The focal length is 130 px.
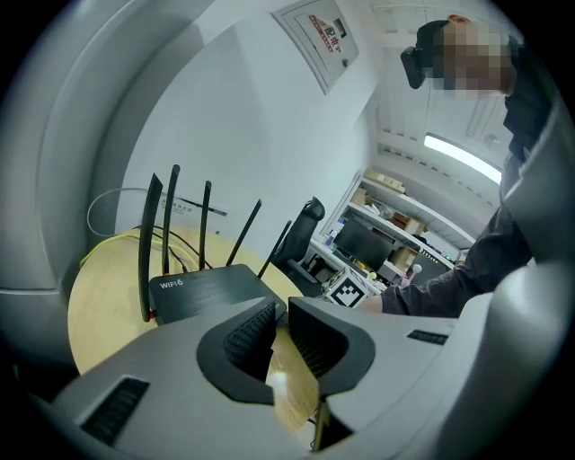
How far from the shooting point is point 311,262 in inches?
70.88

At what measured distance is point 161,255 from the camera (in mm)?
259

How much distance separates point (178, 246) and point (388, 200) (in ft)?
8.061

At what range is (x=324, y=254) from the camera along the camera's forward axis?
1.411 meters

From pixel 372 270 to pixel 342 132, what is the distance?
1.453 meters

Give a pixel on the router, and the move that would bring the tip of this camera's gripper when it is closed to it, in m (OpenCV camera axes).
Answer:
(208, 290), offset (-0.151, 0.062, 0.112)

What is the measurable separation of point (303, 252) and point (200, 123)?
126.5 centimetres

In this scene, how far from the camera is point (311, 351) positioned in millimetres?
74

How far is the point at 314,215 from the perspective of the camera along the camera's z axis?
1.245m

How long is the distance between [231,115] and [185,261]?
48.9 cm

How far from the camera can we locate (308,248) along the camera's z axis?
1.485 meters

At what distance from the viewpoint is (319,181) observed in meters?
0.921

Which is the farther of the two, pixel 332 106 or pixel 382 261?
pixel 382 261

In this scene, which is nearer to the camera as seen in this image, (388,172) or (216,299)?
(216,299)

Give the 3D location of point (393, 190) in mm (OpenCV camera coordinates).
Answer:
(1452, -527, 1513)

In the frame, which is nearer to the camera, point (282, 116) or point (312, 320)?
point (312, 320)

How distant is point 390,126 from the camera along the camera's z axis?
154.1cm

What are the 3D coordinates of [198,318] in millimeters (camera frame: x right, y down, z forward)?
(-53, 54, 65)
